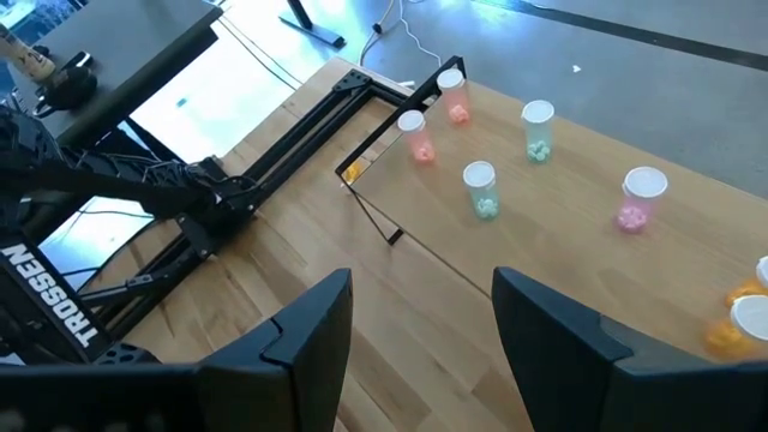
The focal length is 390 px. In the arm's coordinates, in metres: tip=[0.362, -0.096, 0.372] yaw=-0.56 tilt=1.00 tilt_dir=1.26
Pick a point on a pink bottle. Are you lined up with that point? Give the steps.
Pink bottle: pixel (451, 82)
Going straight down, the gripper lands at: (514, 404)
Offset right in the image ≈ -0.007 m
Offset up in the image ≈ 0.290 m
Image right, in the arm's axes = (cos(yaw), sin(yaw)) = (cos(-0.56), sin(-0.56)) = (0.847, -0.531)
Image up, in the arm's axes = (-sin(yaw), cos(yaw)) = (0.531, 0.847)
Move = offset right × image right + offset up × image up = -0.007 × (0.847, -0.531) + 0.290 × (0.531, 0.847) = (0.148, 0.249) m
Goal = tip + move = (0.362, -0.096) + (0.148, 0.249) = (0.510, 0.153) m
Distance to move = √(0.148² + 0.249²) = 0.290 m
Lined up (within 0.02 m)? 0.290 ≥ 0.02, so no
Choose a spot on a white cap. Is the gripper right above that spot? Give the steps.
White cap: pixel (537, 109)
Going straight down, the gripper lands at: (514, 404)
Offset right in the image ≈ 0.063 m
Offset up in the image ≈ 0.225 m
Image right, in the arm's axes = (cos(yaw), sin(yaw)) = (cos(-0.56), sin(-0.56)) = (0.847, -0.531)
Image up, in the arm's axes = (-sin(yaw), cos(yaw)) = (0.531, 0.847)
Move = offset right × image right + offset up × image up = 0.063 × (0.847, -0.531) + 0.225 × (0.531, 0.847) = (0.173, 0.157) m
Goal = tip + move = (0.362, -0.096) + (0.173, 0.157) = (0.535, 0.061) m
Distance to move = √(0.173² + 0.157²) = 0.234 m
Lined up (within 0.02 m)? 0.234 ≥ 0.02, so no
